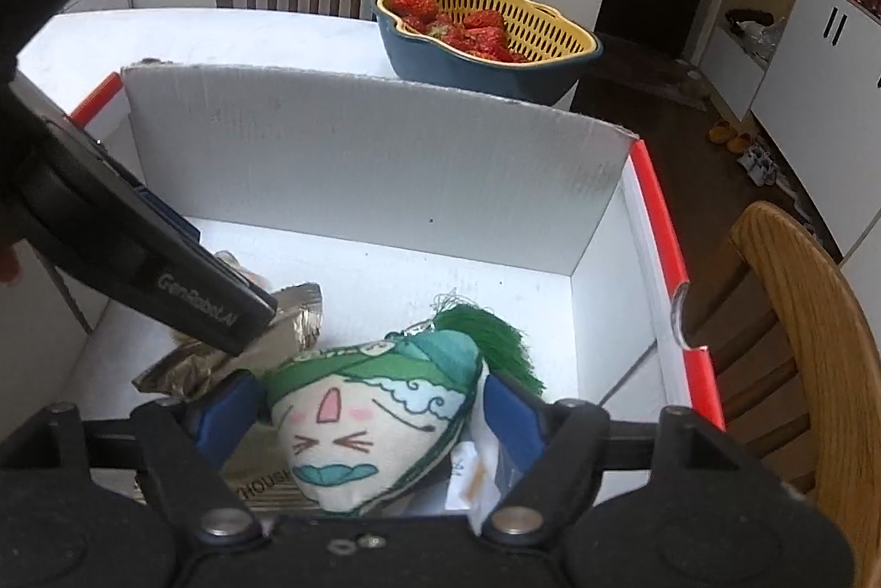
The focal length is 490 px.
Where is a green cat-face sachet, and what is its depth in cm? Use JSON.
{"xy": [371, 421], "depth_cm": 14.3}
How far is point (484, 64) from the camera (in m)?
0.318
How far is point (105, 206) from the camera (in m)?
0.093
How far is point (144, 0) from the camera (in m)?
1.179
